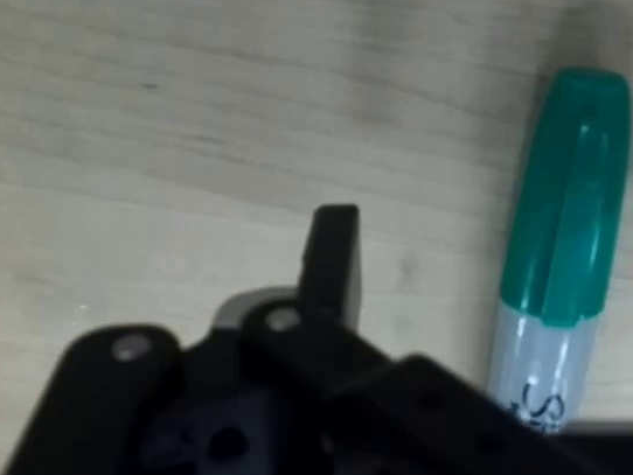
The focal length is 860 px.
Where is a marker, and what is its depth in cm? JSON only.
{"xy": [568, 216], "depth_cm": 16.5}
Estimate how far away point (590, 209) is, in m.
0.165
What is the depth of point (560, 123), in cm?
16.2
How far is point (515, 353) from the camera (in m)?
0.180
